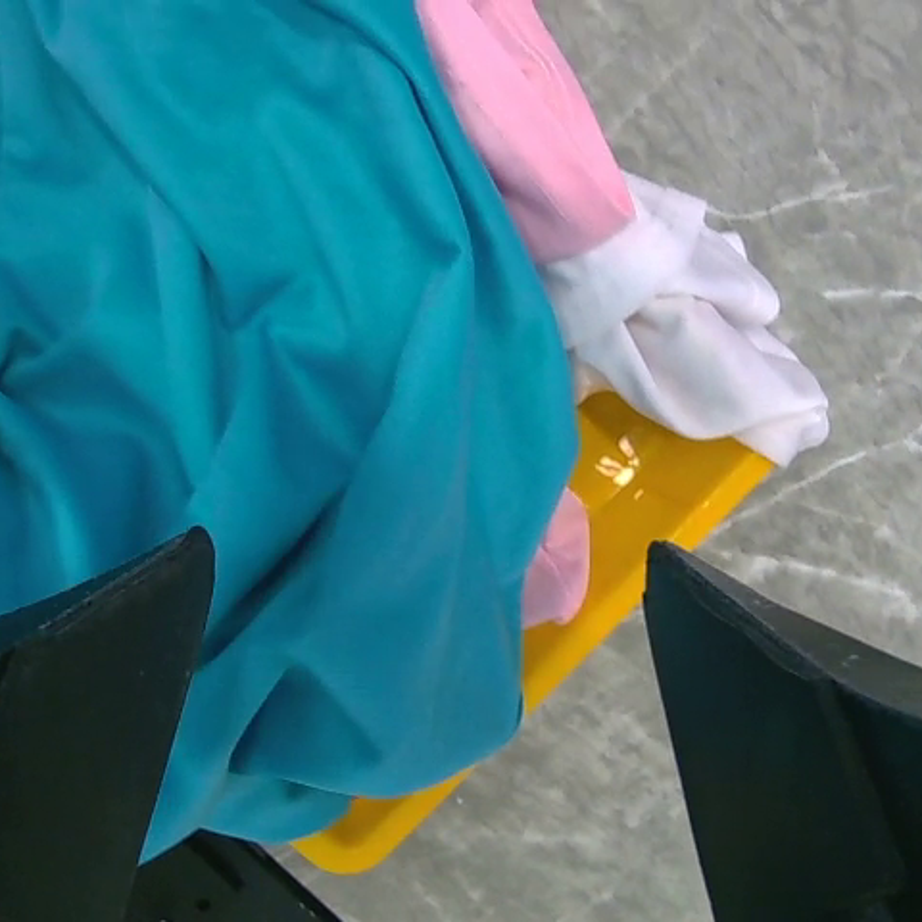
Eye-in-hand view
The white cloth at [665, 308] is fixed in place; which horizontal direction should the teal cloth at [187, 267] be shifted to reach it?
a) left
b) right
b)
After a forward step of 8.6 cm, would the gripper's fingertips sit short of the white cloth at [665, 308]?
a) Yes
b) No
a)
